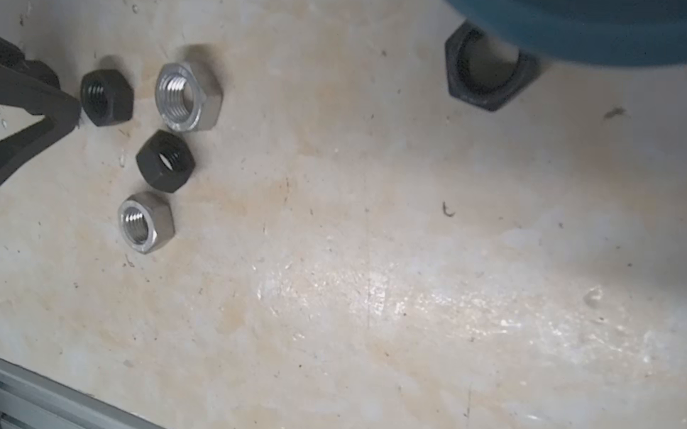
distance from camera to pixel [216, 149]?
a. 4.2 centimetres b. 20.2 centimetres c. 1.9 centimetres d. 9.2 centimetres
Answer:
b.
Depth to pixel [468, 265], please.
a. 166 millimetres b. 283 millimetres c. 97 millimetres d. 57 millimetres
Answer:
a.
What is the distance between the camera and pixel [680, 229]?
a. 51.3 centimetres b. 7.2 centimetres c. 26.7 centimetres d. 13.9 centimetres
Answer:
d.
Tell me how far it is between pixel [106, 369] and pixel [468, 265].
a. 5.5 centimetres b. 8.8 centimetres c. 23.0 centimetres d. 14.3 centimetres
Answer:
c.
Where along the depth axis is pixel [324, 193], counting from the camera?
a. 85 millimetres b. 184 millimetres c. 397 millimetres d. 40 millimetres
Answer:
b.
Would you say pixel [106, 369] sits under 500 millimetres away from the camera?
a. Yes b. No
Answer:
a.
